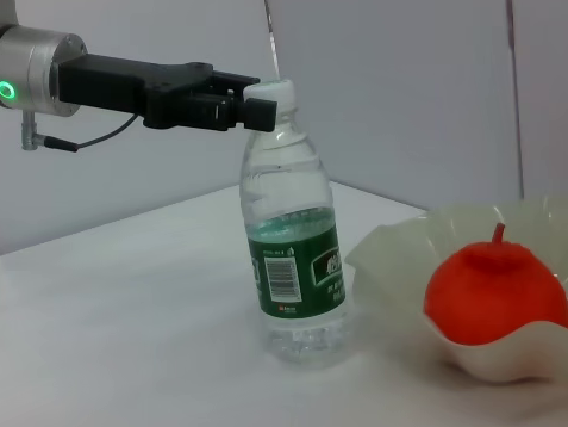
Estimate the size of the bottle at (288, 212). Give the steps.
Physical size ≈ 19.1 cm
Edges: (269, 82), (310, 362)
Size in the image = √((310 - 269)² + (362 - 82)²) = 283 px
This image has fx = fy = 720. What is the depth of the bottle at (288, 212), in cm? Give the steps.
Depth = focal length × physical size / size in the image = 720 × 19.1 / 283 = 48.6 cm
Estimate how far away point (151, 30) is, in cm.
87.6
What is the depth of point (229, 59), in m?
0.923
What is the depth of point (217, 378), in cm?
50.4
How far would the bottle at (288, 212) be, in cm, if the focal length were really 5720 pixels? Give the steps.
Depth = focal length × physical size / size in the image = 5720 × 19.1 / 283 = 386.0 cm
